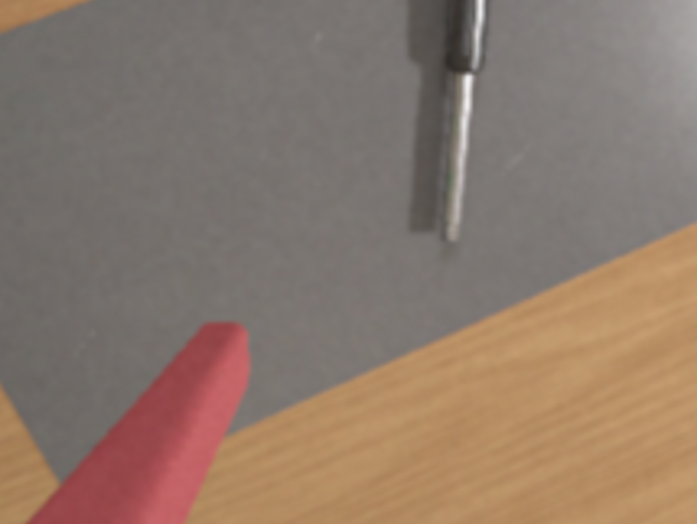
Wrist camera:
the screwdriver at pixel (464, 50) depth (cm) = 42.4
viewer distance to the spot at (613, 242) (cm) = 50.0
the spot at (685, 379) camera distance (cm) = 54.5
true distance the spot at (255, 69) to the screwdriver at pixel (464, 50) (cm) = 9.6
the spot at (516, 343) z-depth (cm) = 51.4
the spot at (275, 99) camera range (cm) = 43.8
